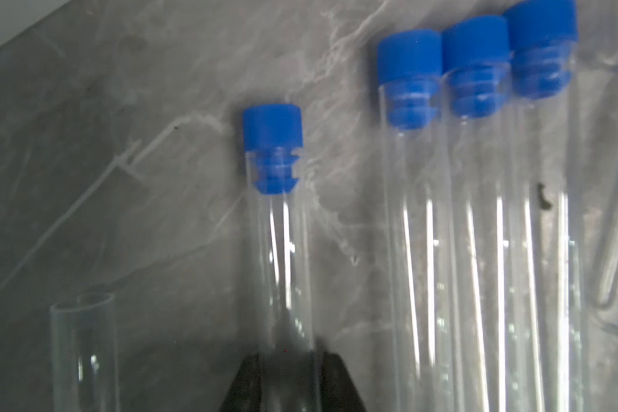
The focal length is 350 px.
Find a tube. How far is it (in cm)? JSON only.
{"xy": [84, 325], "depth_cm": 10.2}
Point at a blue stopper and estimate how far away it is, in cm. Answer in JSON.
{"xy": [476, 41], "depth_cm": 8.3}
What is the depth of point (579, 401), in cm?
9.0
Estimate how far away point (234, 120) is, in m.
0.100
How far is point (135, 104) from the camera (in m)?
0.103
